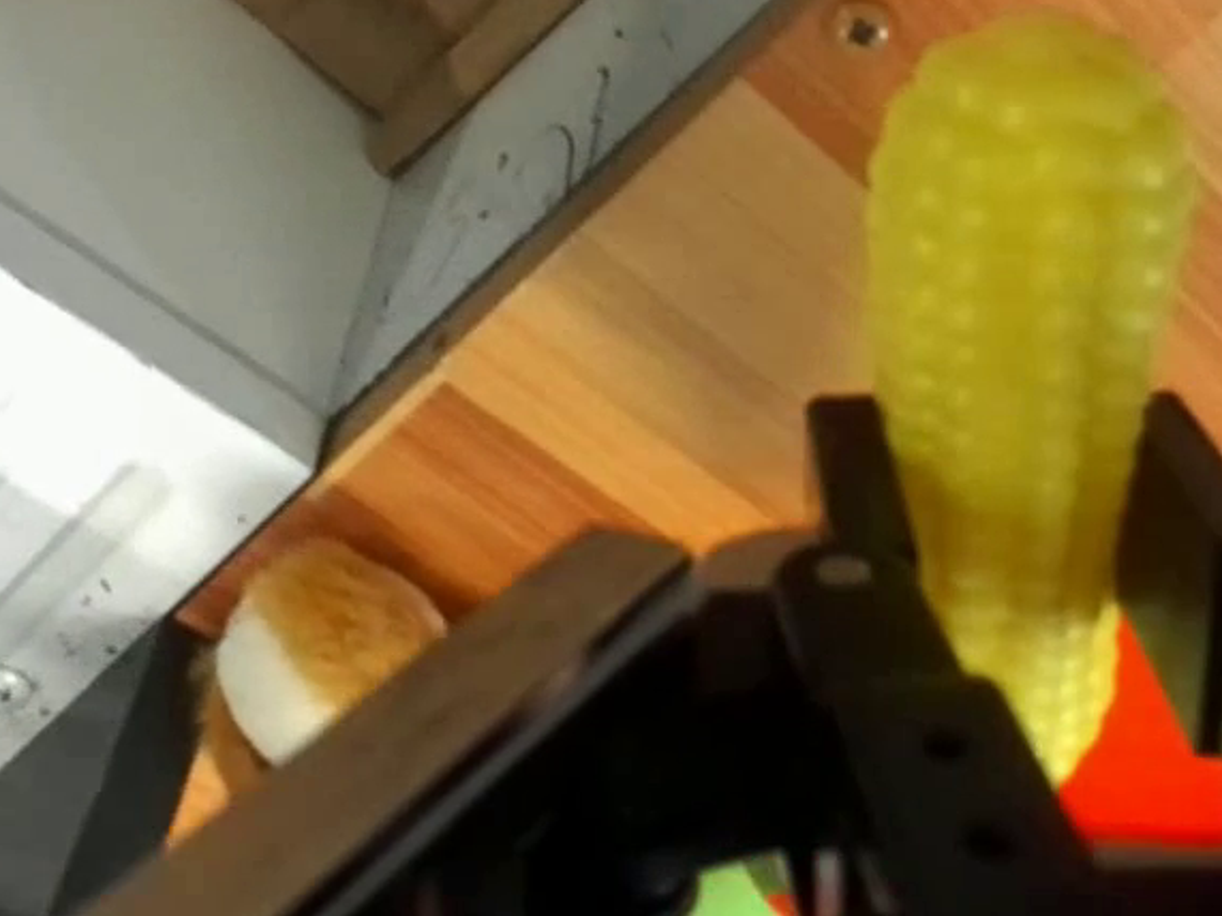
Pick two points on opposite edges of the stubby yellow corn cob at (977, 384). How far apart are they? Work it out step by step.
True span ≈ 2.6 cm
Endpoints: (874, 367), (1138, 411)
Span in the image = √((1138 − 874)² + (411 − 367)²) = 268 px
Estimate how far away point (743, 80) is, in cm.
18.9
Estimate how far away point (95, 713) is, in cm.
23.7
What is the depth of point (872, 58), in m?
0.187
